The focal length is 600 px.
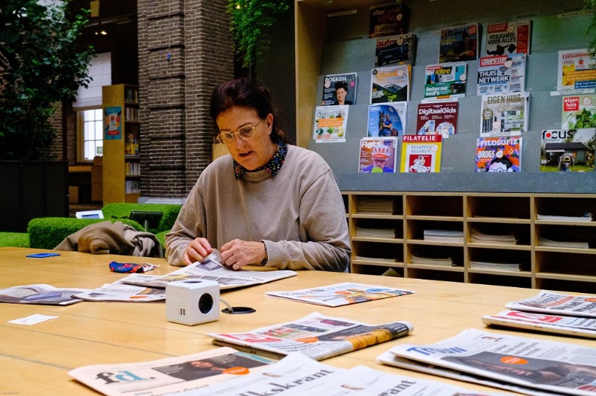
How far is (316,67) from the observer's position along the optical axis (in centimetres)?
520

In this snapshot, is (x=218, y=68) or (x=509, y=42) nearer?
(x=509, y=42)

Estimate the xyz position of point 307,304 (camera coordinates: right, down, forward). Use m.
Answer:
(0.02, 0.27, 1.53)

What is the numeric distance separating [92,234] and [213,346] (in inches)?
67.5

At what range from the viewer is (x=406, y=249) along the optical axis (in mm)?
4328

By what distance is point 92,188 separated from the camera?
568 inches

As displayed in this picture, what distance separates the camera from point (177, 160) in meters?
8.48

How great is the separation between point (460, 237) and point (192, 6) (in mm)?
5623

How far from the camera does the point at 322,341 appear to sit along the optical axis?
1.11 m

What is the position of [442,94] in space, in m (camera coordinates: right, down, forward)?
(1.10, -0.79, 4.57)

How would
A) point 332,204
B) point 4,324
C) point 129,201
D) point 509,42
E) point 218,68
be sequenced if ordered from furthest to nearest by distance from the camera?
1. point 129,201
2. point 218,68
3. point 509,42
4. point 332,204
5. point 4,324

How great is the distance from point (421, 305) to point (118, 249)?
1644mm

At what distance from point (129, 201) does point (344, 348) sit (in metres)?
11.7

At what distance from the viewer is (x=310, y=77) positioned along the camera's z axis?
511 centimetres

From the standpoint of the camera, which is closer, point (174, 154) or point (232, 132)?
point (232, 132)

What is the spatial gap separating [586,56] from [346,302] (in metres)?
3.33

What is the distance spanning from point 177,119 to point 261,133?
640 cm

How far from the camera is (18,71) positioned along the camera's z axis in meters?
8.14

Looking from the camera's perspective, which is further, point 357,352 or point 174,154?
point 174,154

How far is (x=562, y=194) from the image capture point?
12.1 feet

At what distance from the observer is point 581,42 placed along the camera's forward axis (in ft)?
13.5

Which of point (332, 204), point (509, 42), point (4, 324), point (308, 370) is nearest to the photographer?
point (308, 370)

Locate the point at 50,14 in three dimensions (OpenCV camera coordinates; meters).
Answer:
(-3.53, -2.62, 8.59)
